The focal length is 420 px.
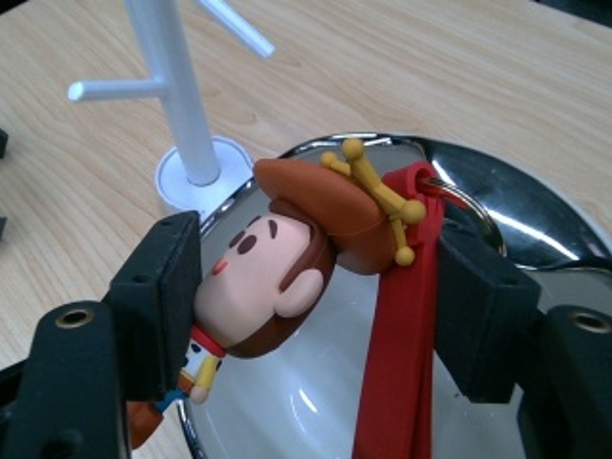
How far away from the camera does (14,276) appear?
226 millimetres

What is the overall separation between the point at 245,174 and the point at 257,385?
12.0 centimetres

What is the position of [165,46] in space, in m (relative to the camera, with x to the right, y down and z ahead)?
(-0.058, -0.075, 0.166)

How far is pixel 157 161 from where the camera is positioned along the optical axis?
0.27 m

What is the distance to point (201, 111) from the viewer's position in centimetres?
20.4

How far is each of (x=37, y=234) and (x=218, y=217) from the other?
0.17 meters

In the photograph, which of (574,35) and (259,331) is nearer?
(259,331)

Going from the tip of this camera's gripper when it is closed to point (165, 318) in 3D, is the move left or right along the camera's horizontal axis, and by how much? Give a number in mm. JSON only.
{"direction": "left", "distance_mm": 23}

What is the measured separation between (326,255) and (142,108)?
0.26 metres

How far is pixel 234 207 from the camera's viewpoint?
5.52 inches

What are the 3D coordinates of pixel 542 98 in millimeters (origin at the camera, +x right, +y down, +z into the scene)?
(154, -86, 285)

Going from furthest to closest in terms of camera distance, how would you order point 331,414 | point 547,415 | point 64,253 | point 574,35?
point 574,35
point 64,253
point 331,414
point 547,415

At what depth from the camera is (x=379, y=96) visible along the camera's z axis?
0.953 feet

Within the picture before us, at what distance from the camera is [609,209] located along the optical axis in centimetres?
24.0

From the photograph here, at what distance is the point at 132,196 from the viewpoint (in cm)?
25.4

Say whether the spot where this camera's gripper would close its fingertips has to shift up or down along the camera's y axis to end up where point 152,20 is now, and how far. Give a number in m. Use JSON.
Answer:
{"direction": "up", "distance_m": 0.088}

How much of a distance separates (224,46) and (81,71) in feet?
0.39

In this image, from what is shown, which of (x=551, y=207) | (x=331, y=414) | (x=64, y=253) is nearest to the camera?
(x=551, y=207)

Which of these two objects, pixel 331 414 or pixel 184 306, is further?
pixel 331 414

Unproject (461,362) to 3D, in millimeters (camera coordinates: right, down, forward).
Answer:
(28, 24, 79)

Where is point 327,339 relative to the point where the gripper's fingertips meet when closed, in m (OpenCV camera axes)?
(0.011, 0.046, 0.088)

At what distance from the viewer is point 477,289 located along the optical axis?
0.07 m

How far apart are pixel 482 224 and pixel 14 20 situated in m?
0.45

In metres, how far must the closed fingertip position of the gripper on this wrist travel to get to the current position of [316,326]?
0.10

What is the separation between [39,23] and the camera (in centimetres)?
35.7

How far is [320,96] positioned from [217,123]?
2.93 inches

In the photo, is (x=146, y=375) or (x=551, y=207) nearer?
(x=146, y=375)
